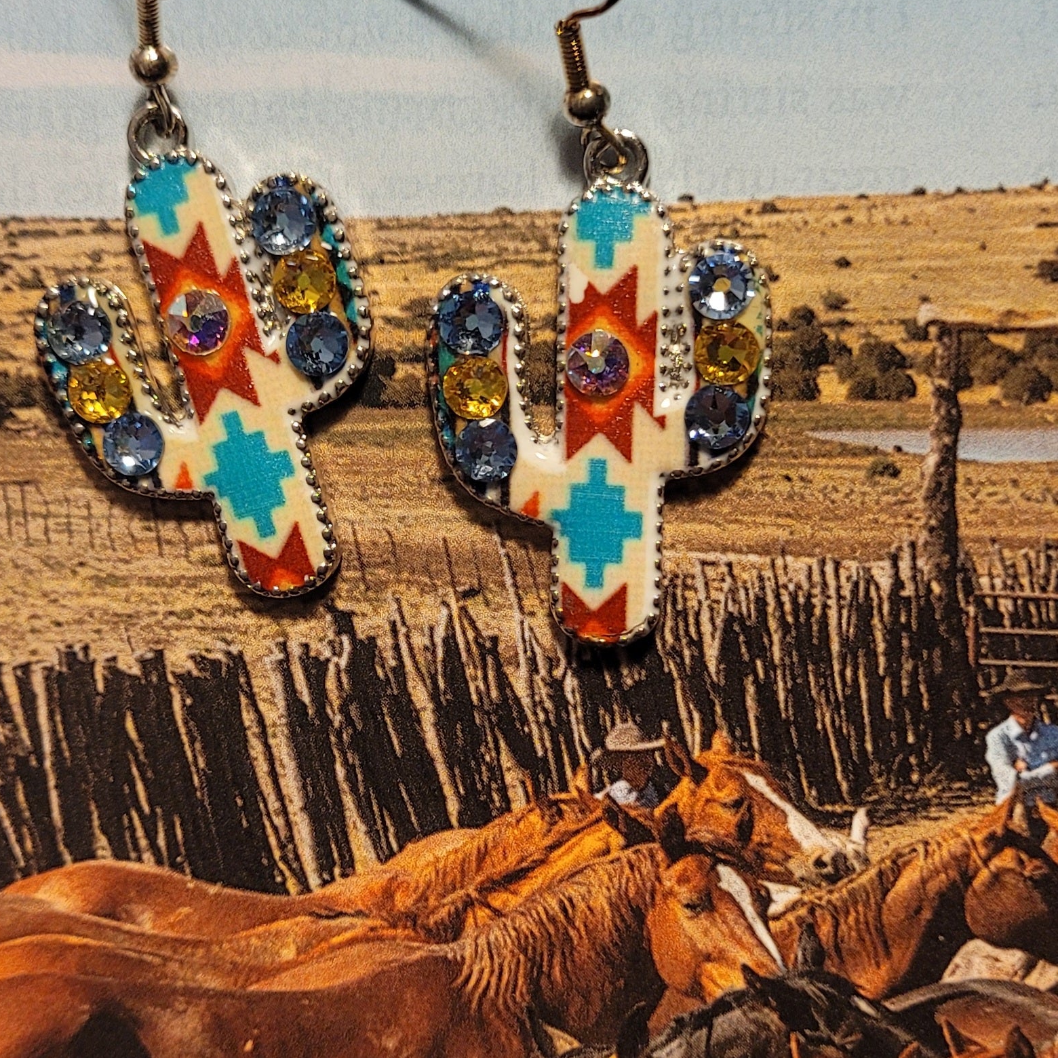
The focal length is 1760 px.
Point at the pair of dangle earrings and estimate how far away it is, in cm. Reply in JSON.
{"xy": [318, 339], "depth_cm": 12.7}
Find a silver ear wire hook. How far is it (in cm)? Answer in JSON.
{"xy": [148, 0], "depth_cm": 12.6}
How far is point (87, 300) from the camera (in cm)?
12.7
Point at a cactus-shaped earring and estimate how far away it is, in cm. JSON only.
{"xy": [610, 362], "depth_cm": 12.6}
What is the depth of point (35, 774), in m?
0.128
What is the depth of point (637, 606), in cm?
12.5
